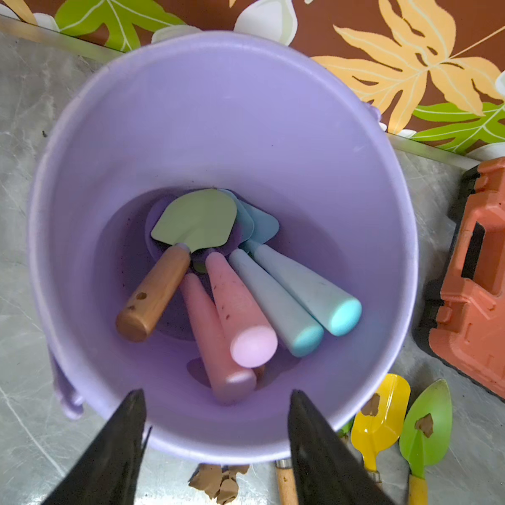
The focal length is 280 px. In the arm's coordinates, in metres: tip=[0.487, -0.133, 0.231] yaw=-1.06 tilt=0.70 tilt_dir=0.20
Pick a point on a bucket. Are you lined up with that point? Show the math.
Bucket: pixel (75, 174)
Spot straight below the gripper: (165, 340)
Gap right in the picture: about -0.061 m
Gap up in the picture: about 0.094 m
Picture right, in the arm's axes = (cos(yaw), sin(yaw)) = (cos(-1.06), sin(-1.06)) = (0.489, -0.872)
Picture up, in the arm's axes = (-sin(yaw), cos(yaw)) = (0.872, 0.489)
Move = gap right * picture right + gap up * picture up = -0.061 * (0.489, -0.872) + 0.094 * (0.872, 0.489) = (0.052, 0.099) m
Target = tip + move = (0.487, -0.133) + (0.052, 0.099) = (0.539, -0.034) m
Length of the move = sqrt(0.052^2 + 0.099^2) = 0.112 m
Lined up (within 0.02 m)? 0.112 >= 0.02, so no
